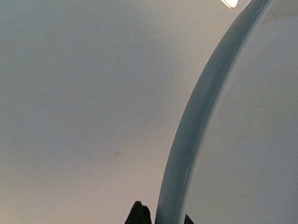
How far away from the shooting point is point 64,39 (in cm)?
33.5

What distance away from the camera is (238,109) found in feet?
0.41

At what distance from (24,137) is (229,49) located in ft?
0.80

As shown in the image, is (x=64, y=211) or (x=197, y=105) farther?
(x=64, y=211)

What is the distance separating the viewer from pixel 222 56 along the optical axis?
0.09 metres

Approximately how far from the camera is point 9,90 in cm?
29.6

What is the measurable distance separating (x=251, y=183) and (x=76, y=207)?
0.22 metres

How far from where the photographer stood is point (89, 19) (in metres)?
0.35

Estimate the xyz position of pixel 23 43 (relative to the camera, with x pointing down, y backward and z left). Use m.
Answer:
(-0.055, -0.309, 0.102)

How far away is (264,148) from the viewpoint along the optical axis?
0.13 m

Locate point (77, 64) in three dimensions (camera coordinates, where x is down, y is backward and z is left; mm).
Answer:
(-41, -339, 63)

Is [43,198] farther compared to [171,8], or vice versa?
[171,8]

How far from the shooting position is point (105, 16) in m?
0.37

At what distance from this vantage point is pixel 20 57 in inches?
12.03

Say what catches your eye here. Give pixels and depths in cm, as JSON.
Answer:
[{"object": "plate", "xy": [247, 117], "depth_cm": 12.7}]

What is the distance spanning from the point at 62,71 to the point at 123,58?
6.7cm

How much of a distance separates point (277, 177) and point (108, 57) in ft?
0.82

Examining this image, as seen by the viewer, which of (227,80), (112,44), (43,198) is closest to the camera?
(227,80)
